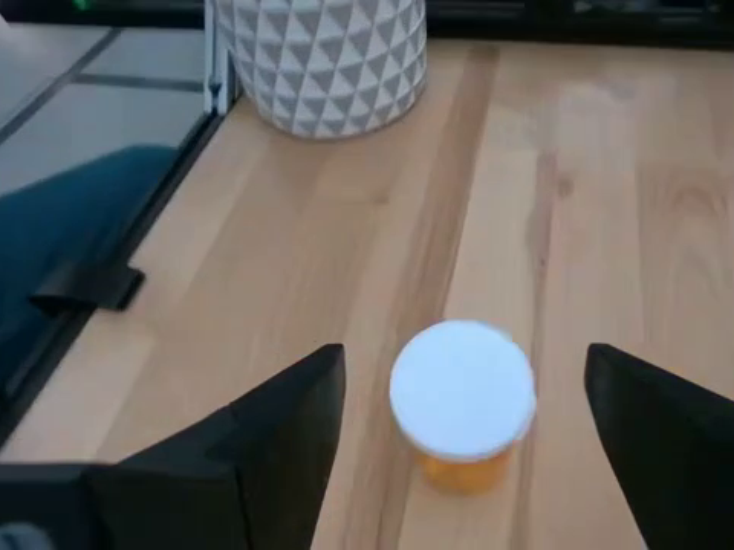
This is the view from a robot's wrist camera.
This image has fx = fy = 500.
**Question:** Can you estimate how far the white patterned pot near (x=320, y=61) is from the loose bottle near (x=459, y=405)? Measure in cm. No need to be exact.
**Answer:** about 22 cm

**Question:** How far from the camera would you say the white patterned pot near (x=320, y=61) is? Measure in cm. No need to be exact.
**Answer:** about 28 cm

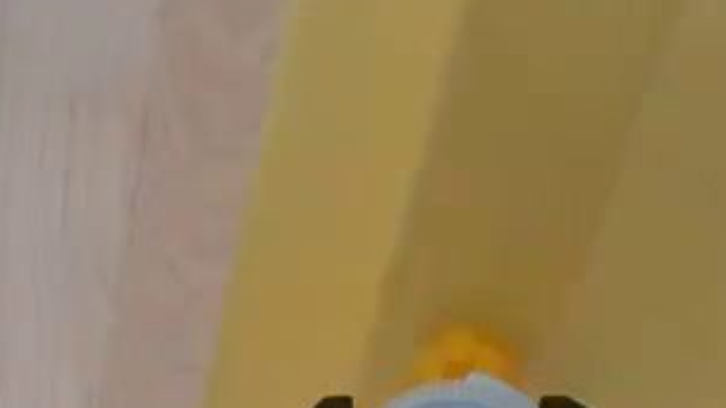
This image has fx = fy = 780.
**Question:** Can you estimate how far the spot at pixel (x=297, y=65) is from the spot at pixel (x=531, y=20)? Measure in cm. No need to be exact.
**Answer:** about 5 cm

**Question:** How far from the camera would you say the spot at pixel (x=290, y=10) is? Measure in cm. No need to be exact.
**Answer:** about 15 cm

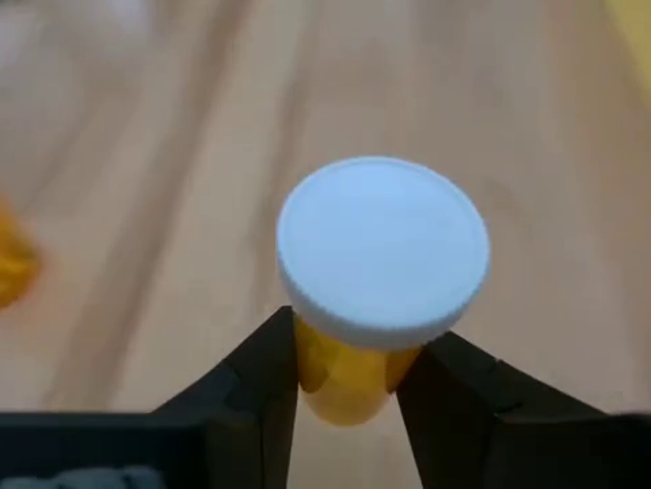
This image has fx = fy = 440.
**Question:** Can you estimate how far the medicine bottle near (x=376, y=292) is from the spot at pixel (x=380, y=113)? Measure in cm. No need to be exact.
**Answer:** about 21 cm

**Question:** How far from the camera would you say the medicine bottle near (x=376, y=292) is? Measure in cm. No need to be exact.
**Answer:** about 5 cm

